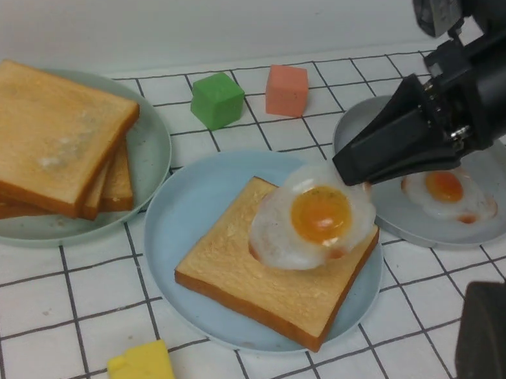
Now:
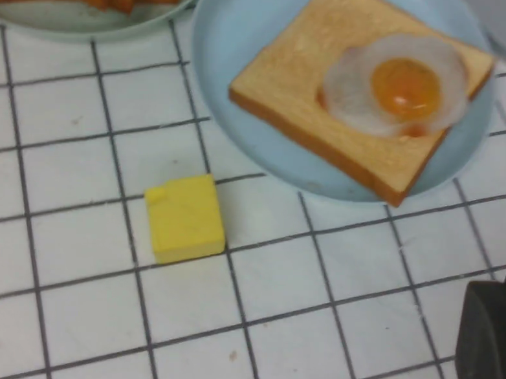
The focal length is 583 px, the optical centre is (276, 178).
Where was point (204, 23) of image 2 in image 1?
[153, 222]
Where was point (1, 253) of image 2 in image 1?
out of view
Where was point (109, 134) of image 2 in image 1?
[75, 320]
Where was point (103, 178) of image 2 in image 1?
[70, 359]
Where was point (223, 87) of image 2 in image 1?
[170, 272]
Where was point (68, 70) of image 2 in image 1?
[40, 270]
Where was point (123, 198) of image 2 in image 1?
[87, 374]
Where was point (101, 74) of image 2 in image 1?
[68, 271]
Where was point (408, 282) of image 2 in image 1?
out of view
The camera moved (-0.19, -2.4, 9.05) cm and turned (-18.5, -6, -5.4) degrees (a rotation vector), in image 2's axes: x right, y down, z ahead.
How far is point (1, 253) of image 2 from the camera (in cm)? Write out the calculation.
In image 1: out of view, so can't triangulate
Depth ≈ 29.9 cm
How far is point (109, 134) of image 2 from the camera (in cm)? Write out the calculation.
In image 1: (75, 320)
Lens distortion: small
Without the rotation = (75, 320) rotated by (18.5, 6, 5.4) degrees = (142, 112)
Parallax in x = 142 - 109 = 33 px
Pixels from centre = 142 - 276 = -134 px
Depth = (focal length × move right - pixels from centre × move ahead) / parallax = (583 × (-0.19) - (-134) × 9.05) / 33 = (-110.77 - (-1212.7)) / 33 = 1101.93 / 33 = 33.4 cm
